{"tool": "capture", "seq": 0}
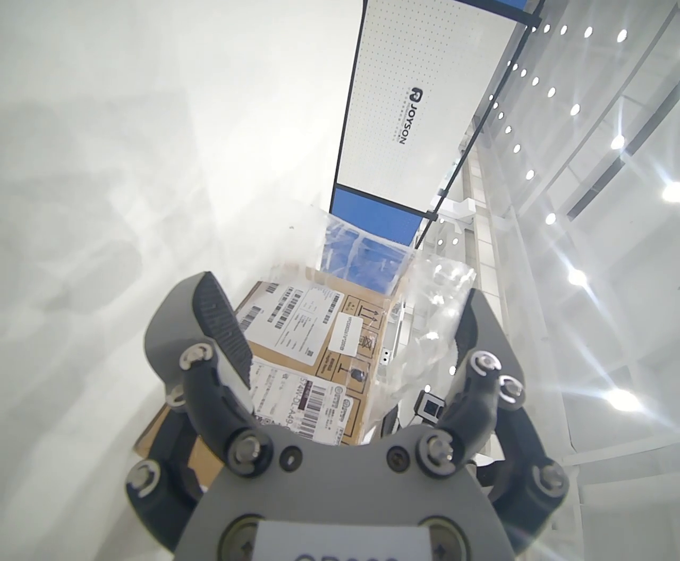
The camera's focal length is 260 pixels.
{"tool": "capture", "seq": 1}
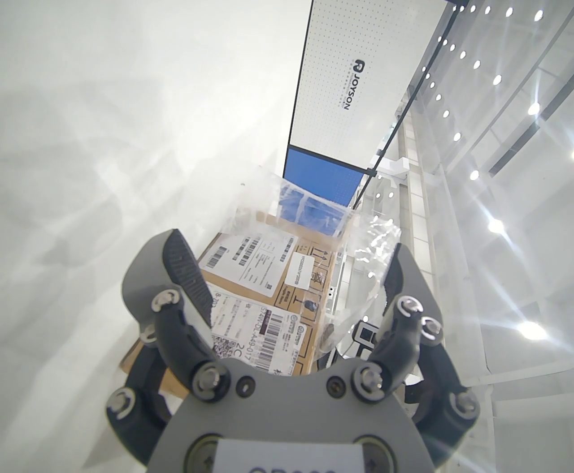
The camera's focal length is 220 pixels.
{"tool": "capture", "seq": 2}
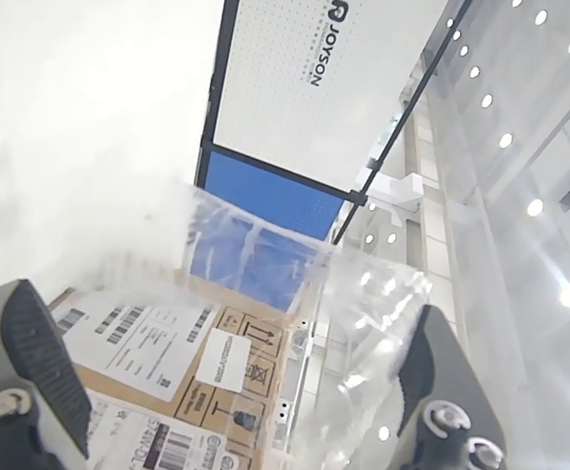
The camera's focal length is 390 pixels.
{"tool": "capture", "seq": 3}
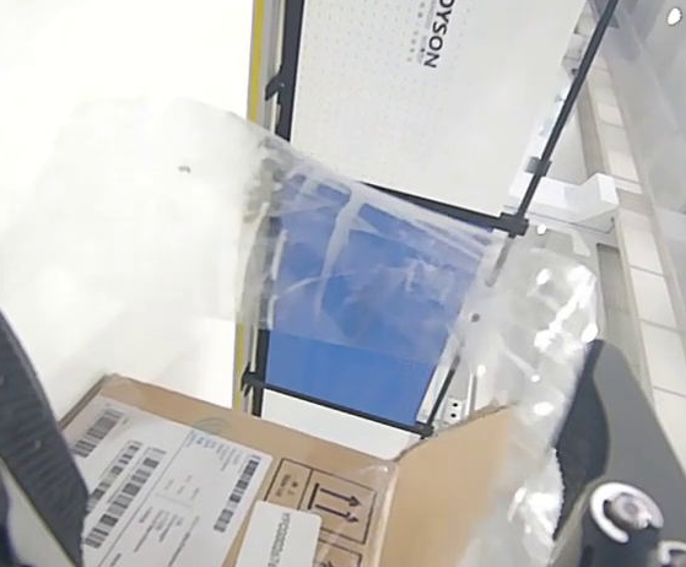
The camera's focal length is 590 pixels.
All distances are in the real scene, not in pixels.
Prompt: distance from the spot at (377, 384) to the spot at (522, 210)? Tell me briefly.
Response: They're about 1.27 m apart.

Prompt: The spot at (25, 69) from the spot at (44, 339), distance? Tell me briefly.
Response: Around 0.11 m.

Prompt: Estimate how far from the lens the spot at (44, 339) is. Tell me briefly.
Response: It's roughly 0.24 m from the lens.

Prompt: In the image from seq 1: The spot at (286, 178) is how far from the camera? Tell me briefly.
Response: Maybe 2.80 m.

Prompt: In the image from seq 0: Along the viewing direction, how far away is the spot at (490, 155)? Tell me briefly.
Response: Depth: 8.31 m.

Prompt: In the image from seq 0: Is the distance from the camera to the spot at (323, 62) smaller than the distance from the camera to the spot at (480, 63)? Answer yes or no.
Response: Yes.

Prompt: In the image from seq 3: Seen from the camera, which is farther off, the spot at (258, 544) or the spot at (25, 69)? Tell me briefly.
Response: It's the spot at (258, 544).

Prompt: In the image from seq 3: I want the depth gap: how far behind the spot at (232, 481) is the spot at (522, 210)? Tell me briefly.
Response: The spot at (522, 210) sits 2.19 m further back.

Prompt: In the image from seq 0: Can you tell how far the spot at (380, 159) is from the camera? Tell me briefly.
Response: Approximately 2.20 m.

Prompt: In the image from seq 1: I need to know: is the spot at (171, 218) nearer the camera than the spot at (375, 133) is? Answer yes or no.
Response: Yes.

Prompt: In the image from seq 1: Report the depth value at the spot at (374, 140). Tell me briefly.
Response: 2.13 m or so.

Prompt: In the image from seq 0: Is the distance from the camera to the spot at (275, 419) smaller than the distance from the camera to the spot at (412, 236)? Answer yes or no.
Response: Yes.

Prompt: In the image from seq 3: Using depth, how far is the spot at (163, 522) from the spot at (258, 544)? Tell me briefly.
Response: Somewhere around 0.04 m.

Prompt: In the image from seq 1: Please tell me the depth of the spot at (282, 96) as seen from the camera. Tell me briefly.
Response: 0.33 m or so.

